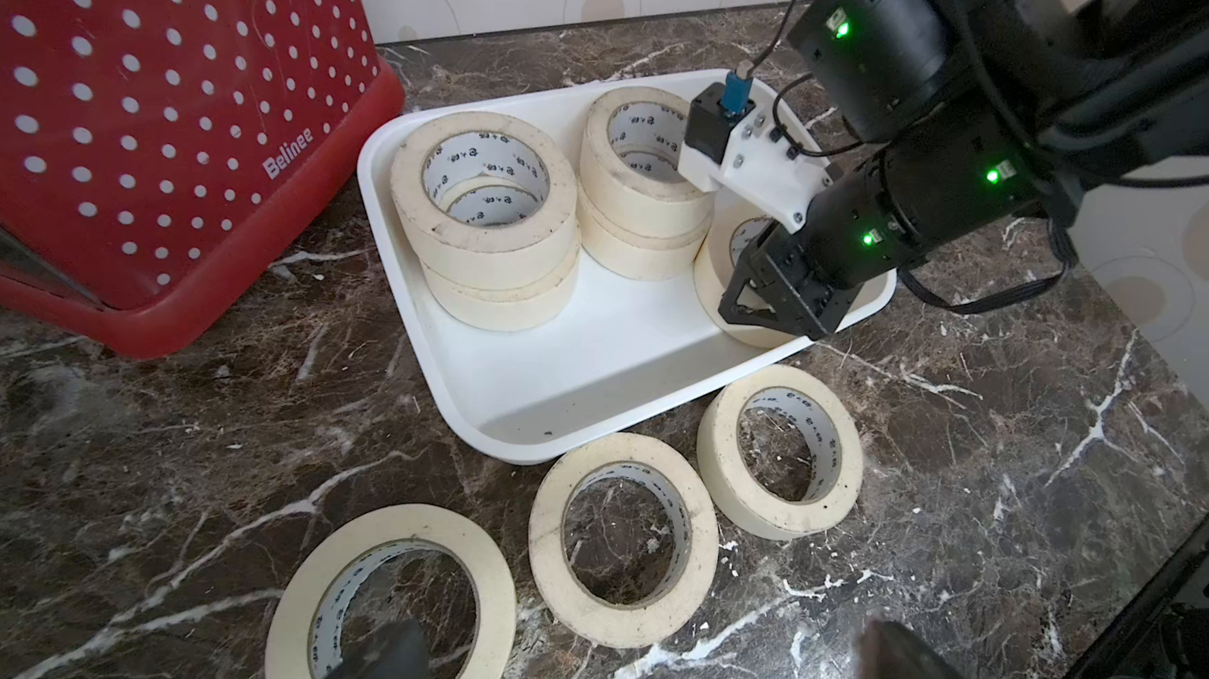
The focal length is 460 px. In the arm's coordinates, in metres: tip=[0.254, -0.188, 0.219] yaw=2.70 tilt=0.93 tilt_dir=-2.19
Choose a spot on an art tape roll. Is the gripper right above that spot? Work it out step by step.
Art tape roll: at (630, 457)
Spot straight below the gripper: (570, 625)
Gap right in the picture ≈ 0.033 m
Gap up in the picture ≈ 0.090 m
Picture right, in the arm's axes = (cos(yaw), sin(yaw)) = (cos(2.70), sin(2.70)) = (-0.904, 0.427)
Picture up, in the arm's axes = (-sin(yaw), cos(yaw)) = (-0.427, -0.904)
Move = gap right × picture right + gap up × picture up = 0.033 × (-0.904, 0.427) + 0.090 × (-0.427, -0.904) = (-0.068, -0.067) m
New position = tip + move = (0.254, -0.188) + (-0.068, -0.067) = (0.186, -0.255) m
Distance to move = √((-0.068)² + (-0.067)²) = 0.095 m
Lined up (within 0.02 m)? 0.095 ≥ 0.02, so no
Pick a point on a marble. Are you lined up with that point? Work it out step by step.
Marble: at (180, 471)
Spot straight below the gripper: (570, 625)
Gap right in the picture ≈ -0.230 m
Gap up in the picture ≈ 0.077 m
Picture right, in the arm's axes = (cos(yaw), sin(yaw)) = (cos(2.70), sin(2.70)) = (-0.904, 0.427)
Picture up, in the arm's axes = (-sin(yaw), cos(yaw)) = (-0.427, -0.904)
Move = gap right × picture right + gap up × picture up = -0.230 × (-0.904, 0.427) + 0.077 × (-0.427, -0.904) = (0.175, -0.168) m
New position = tip + move = (0.254, -0.188) + (0.175, -0.168) = (0.429, -0.356) m
Distance to move = √(0.175² + (-0.168)²) = 0.243 m
Lined up (within 0.02 m)? 0.243 ≥ 0.02, so no
